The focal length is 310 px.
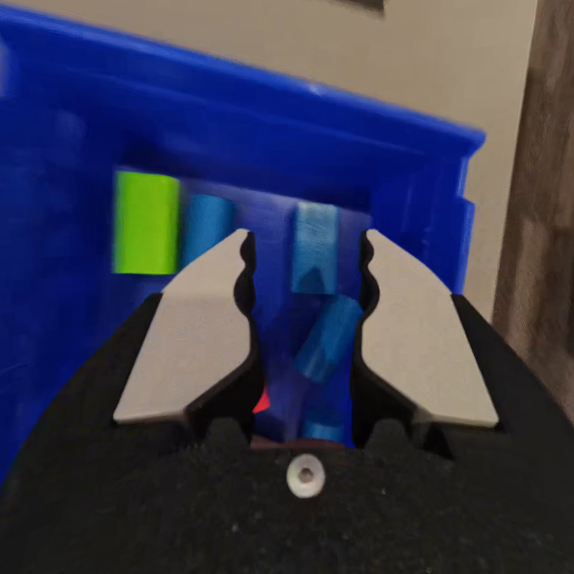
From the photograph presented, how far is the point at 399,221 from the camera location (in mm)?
198

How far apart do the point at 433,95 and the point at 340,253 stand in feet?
0.494

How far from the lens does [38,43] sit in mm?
123

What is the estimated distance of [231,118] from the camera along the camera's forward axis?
0.158 metres

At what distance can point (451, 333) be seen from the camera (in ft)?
0.256

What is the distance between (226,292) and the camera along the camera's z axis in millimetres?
93

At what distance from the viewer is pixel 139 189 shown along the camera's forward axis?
19.1cm

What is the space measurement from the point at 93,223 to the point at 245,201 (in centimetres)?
9.6

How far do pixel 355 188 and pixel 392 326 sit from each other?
166mm

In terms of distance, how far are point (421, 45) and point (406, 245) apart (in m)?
0.176

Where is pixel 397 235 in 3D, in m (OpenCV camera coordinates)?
(0.073, -0.035, 0.199)

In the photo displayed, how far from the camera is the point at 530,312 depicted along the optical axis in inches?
40.28

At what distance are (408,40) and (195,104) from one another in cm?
19.2

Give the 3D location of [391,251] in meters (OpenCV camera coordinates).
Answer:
(0.037, -0.013, 0.108)

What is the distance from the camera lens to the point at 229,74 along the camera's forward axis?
0.125 meters

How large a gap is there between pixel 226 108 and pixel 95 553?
0.161 metres

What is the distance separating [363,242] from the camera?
0.115 metres

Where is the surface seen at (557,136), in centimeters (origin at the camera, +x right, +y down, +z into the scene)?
(92.2, -51.3, 96.0)
